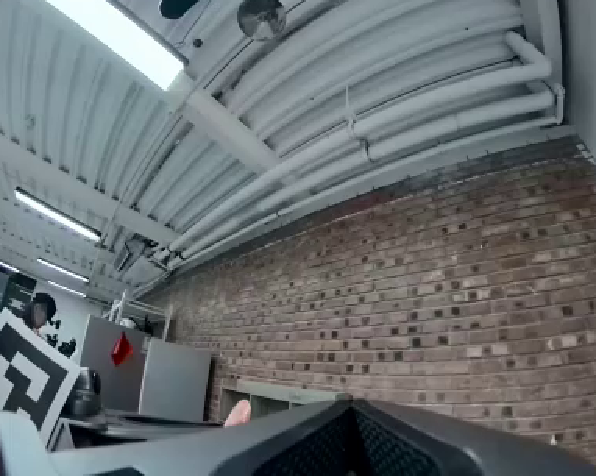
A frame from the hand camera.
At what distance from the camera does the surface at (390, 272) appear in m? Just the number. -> 1.087
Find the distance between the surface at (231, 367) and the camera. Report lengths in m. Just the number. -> 1.542
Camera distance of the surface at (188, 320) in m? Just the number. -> 2.304
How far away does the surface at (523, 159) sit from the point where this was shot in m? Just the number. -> 0.871
